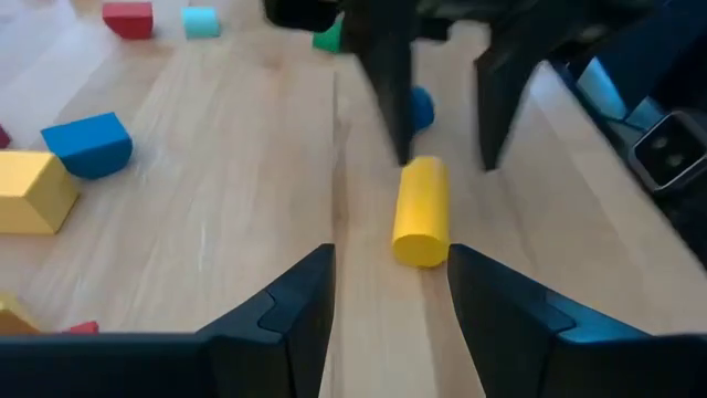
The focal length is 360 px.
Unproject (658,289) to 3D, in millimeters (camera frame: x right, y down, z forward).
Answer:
(182, 52, 212)

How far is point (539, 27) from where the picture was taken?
163 millimetres

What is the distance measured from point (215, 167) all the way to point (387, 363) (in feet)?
0.514

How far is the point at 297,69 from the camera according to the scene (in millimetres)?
321

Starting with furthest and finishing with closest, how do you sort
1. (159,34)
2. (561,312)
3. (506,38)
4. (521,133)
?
(159,34)
(521,133)
(506,38)
(561,312)

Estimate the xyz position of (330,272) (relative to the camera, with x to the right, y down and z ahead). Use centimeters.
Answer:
(-0.7, 1.8, 9.5)

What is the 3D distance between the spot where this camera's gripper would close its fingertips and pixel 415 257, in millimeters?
86

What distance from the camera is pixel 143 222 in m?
0.196

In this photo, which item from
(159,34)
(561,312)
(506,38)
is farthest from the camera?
(159,34)

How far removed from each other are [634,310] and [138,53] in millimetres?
406

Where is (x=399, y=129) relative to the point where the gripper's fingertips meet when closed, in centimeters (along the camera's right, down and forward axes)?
(1.0, -5.2, 5.5)

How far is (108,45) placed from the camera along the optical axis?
1.007 feet

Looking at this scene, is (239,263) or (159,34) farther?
(159,34)

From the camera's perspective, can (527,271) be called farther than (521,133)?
No

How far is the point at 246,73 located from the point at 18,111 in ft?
0.518

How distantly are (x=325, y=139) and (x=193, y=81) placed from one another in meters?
0.124

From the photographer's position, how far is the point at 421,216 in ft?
0.610

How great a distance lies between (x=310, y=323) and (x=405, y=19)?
13.6cm

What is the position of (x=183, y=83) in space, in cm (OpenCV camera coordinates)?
(-13.8, -9.5, 28.6)

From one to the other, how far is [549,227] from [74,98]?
1.127 feet

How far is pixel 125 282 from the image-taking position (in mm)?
173

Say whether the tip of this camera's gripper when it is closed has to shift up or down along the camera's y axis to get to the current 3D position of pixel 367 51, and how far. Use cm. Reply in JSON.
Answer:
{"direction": "up", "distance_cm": 9.5}

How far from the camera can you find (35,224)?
0.177 m

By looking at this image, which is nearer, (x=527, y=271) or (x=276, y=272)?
(x=276, y=272)

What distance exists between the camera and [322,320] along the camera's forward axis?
8.6cm

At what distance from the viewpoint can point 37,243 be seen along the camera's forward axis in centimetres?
17.9

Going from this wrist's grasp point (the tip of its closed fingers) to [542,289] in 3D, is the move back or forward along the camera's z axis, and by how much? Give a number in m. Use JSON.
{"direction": "back", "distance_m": 0.034}
